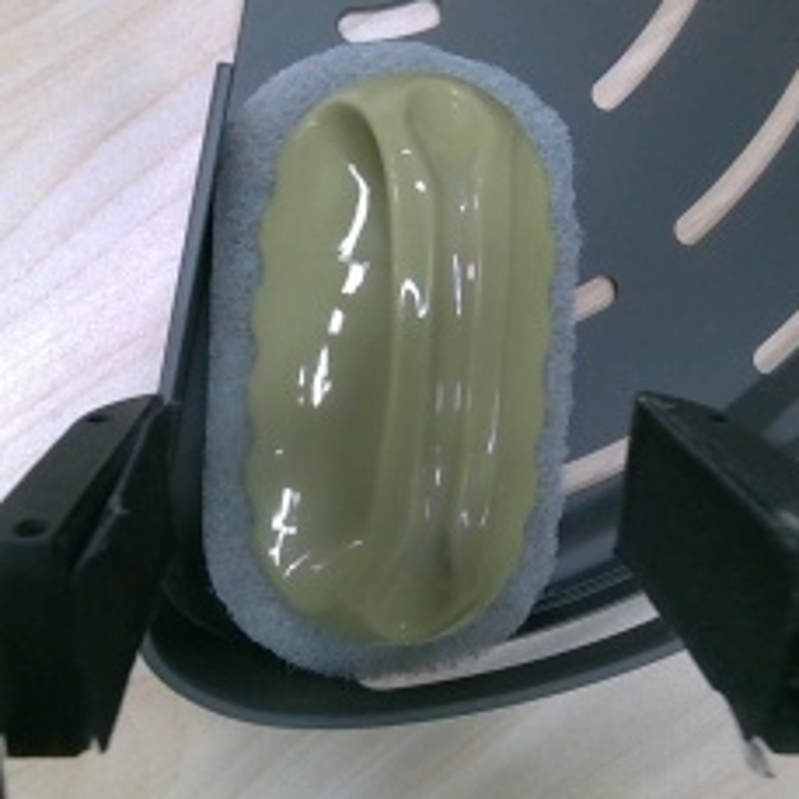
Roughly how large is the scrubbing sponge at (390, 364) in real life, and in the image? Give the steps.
Actual span ≈ 13.6 cm
Endpoints: (378, 673), (403, 42)
Span in the image = √((403 − 378)² + (673 − 42)²) = 631 px
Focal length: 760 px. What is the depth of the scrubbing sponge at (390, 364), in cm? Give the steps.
Distance from the camera = focal length × actual span / span in the image = 760 × 13.6 / 631 = 16.4 cm
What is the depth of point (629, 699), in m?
0.200
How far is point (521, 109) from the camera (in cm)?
15.7
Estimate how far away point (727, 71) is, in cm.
19.2
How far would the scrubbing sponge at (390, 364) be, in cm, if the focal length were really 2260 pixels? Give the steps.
Distance from the camera = focal length × actual span / span in the image = 2260 × 13.6 / 631 = 48.7 cm
